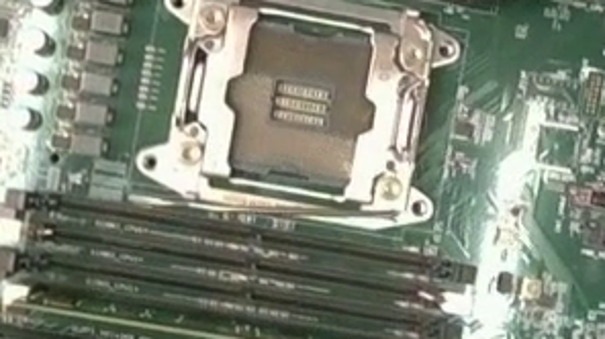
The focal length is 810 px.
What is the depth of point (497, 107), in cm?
28.3
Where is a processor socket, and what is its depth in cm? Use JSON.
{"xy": [303, 88], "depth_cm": 27.7}
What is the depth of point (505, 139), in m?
0.284
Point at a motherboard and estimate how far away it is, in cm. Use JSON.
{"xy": [240, 154], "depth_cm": 27.6}
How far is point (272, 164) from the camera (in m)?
0.277
